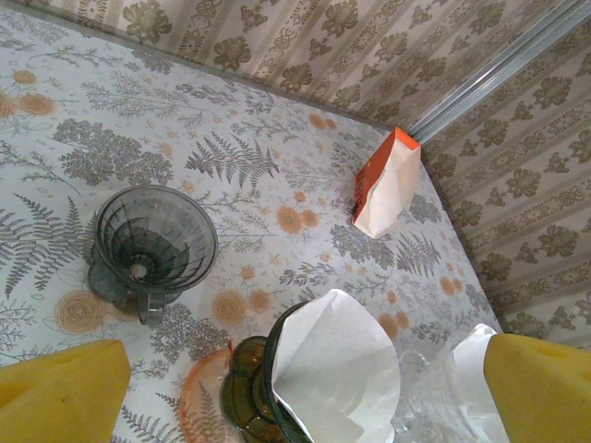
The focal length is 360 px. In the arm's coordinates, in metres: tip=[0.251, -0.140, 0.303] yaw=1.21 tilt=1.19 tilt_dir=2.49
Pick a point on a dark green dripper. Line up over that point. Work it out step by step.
Dark green dripper: at (247, 392)
Where the gripper would land: below the picture
Gap right in the picture ≈ 0.083 m
Gap up in the picture ≈ 0.034 m
Picture right, in the arm's axes = (cos(yaw), sin(yaw)) = (cos(1.21), sin(1.21)) = (0.353, 0.936)
Picture up, in the arm's axes = (-sin(yaw), cos(yaw)) = (-0.936, 0.353)
Move = gap right × picture right + gap up × picture up = 0.083 × (0.353, 0.936) + 0.034 × (-0.936, 0.353) = (-0.003, 0.090) m
Goal = tip + move = (0.251, -0.140) + (-0.003, 0.090) = (0.248, -0.050) m
Length of the move = √((-0.003)² + 0.090²) = 0.090 m
Lined up already (within 0.02 m)? 0.090 ≥ 0.02, so no
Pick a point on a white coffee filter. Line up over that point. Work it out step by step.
White coffee filter: at (334, 365)
Where the gripper would land: below the picture
Gap right in the picture ≈ 0.132 m
Gap up in the picture ≈ 0.051 m
Picture right, in the arm's axes = (cos(yaw), sin(yaw)) = (cos(1.21), sin(1.21)) = (0.353, 0.936)
Picture up, in the arm's axes = (-sin(yaw), cos(yaw)) = (-0.936, 0.353)
Move = gap right × picture right + gap up × picture up = 0.132 × (0.353, 0.936) + 0.051 × (-0.936, 0.353) = (-0.001, 0.142) m
Goal = tip + move = (0.251, -0.140) + (-0.001, 0.142) = (0.250, 0.002) m
Length of the move = √((-0.001)² + 0.142²) = 0.142 m
Lined up already (within 0.02 m)? 0.142 ≥ 0.02, so no
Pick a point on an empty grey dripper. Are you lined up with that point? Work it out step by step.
Empty grey dripper: at (154, 242)
Where the gripper would land: below the picture
Gap right in the picture ≈ -0.005 m
Gap up in the picture ≈ 0.178 m
Picture right, in the arm's axes = (cos(yaw), sin(yaw)) = (cos(1.21), sin(1.21)) = (0.353, 0.936)
Picture up, in the arm's axes = (-sin(yaw), cos(yaw)) = (-0.936, 0.353)
Move = gap right × picture right + gap up × picture up = -0.005 × (0.353, 0.936) + 0.178 × (-0.936, 0.353) = (-0.168, 0.058) m
Goal = tip + move = (0.251, -0.140) + (-0.168, 0.058) = (0.083, -0.082) m
Length of the move = √((-0.168)² + 0.058²) = 0.178 m
Lined up (within 0.02 m)? 0.178 ≥ 0.02, so no
